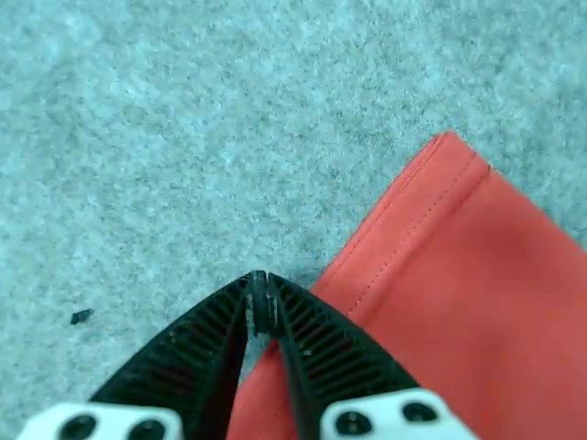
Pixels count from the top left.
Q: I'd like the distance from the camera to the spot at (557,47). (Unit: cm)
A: Its depth is about 15.0 cm.
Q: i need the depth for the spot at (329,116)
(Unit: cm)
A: 14.3 cm, roughly.
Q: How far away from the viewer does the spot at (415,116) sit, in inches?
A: Roughly 5.7 in.
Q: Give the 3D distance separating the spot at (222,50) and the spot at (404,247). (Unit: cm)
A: 8.9 cm or so.
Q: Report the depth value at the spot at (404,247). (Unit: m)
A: About 0.133 m from the camera.
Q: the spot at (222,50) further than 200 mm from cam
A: no
